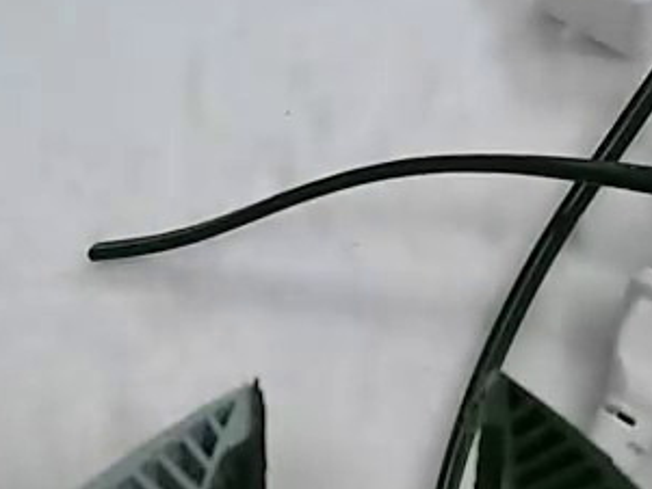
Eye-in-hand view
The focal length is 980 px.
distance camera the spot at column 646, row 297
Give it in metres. 0.187
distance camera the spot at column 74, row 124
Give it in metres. 0.262
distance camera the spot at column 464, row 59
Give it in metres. 0.233
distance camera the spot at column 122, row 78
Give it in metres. 0.263
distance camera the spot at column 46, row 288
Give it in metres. 0.240
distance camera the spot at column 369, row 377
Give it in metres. 0.204
